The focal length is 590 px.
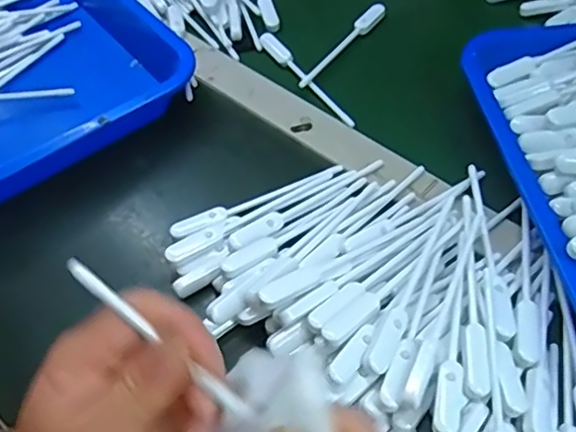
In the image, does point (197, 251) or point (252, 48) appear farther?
point (252, 48)

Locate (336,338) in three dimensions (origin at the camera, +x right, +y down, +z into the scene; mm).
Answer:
(29, 73, 351)

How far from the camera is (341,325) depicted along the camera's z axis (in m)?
0.357

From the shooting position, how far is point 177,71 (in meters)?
0.493

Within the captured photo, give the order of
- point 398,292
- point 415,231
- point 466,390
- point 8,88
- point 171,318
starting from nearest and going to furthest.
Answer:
point 171,318
point 466,390
point 398,292
point 415,231
point 8,88

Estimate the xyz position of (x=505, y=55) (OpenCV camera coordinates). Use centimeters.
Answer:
(18.2, -13.3, 49.5)

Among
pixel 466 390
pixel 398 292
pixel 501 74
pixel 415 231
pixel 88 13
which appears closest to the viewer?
pixel 466 390

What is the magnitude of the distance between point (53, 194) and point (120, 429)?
29.9cm

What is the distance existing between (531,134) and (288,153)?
0.189 m

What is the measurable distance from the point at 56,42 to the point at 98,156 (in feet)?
0.527

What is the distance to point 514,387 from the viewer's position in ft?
1.095

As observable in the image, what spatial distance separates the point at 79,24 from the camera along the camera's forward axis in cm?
61.0

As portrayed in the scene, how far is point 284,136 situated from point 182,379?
301mm

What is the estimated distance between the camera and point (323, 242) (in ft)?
1.353

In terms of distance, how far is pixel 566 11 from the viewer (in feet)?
1.893

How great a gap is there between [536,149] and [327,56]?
218mm

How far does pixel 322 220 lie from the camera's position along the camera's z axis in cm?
43.2

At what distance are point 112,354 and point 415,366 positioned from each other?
17.5 centimetres

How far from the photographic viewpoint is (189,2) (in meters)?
0.620

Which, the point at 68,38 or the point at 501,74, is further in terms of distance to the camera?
the point at 68,38

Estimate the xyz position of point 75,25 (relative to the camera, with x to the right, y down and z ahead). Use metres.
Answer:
(-0.210, -0.189, 0.609)

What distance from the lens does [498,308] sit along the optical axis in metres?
0.366

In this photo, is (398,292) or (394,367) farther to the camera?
(398,292)
